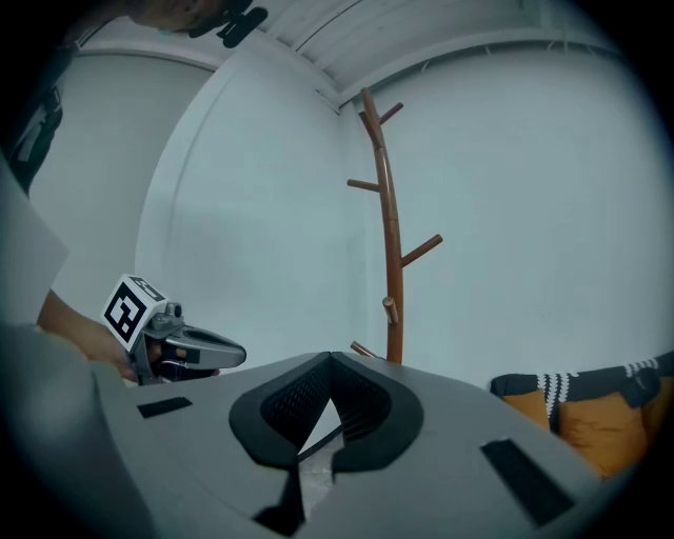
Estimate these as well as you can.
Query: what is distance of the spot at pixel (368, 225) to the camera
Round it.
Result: 94 centimetres
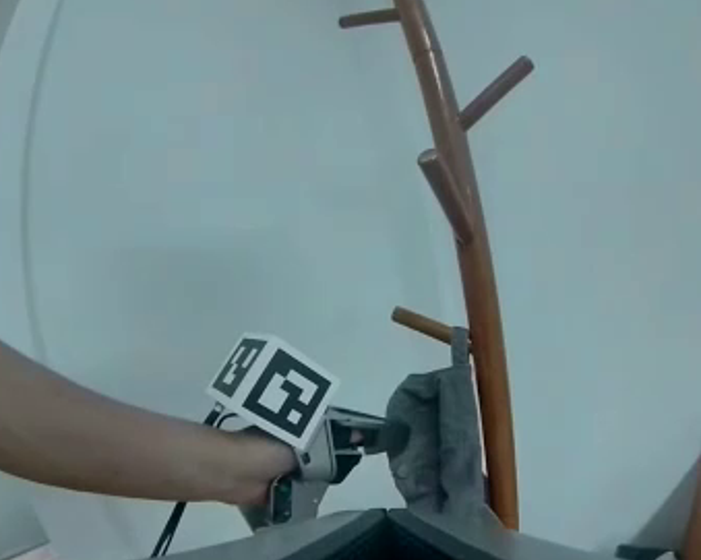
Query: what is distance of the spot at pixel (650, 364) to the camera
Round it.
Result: 51 centimetres
